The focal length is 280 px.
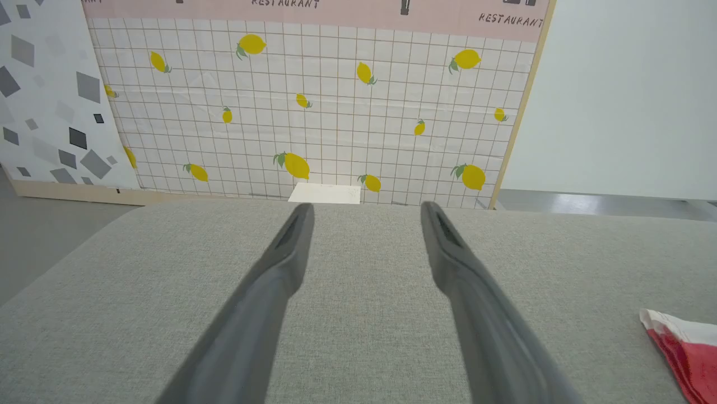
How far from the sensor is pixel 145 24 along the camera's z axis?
0.702 metres

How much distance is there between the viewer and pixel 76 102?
2.616 feet

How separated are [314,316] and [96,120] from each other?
1.029 m

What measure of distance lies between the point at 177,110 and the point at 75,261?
25.73 inches

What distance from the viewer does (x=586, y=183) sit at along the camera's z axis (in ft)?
3.568

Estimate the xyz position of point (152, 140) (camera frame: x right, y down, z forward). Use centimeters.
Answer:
(-65.2, -16.4, 85.9)

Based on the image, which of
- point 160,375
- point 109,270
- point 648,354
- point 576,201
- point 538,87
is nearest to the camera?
point 160,375

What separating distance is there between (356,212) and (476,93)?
0.597 meters

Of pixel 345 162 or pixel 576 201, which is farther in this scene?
pixel 576 201

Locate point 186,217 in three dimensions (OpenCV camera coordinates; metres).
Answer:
(-0.228, 0.034, 0.365)

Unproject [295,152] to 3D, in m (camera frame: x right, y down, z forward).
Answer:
(-0.194, -0.125, 0.870)

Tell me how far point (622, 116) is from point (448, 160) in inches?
27.83

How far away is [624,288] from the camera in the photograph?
0.269 meters

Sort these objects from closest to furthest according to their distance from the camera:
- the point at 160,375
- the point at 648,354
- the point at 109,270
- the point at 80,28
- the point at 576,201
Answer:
the point at 160,375 → the point at 648,354 → the point at 109,270 → the point at 80,28 → the point at 576,201

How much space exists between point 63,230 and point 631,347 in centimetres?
134.6

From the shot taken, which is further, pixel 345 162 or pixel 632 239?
pixel 345 162

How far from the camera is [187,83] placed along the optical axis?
2.539ft

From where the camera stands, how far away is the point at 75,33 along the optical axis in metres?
0.706

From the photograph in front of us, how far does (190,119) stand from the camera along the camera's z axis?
0.824 metres

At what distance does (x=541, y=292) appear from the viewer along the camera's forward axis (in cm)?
26.1

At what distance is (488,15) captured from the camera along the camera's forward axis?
27.04 inches

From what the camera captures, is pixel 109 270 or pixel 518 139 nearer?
pixel 109 270

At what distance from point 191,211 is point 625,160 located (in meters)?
1.461
